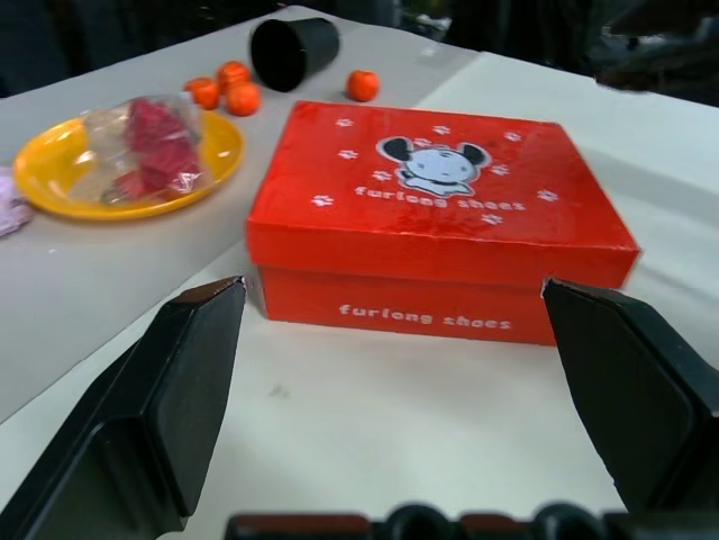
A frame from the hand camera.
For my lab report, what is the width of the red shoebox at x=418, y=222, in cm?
About 20.8 cm
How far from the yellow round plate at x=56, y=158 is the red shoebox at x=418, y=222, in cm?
About 35.3 cm
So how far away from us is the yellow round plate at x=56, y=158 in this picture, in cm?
About 39.7 cm
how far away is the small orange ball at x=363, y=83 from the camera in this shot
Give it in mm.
About 540 mm
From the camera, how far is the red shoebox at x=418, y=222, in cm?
About 24.1 cm
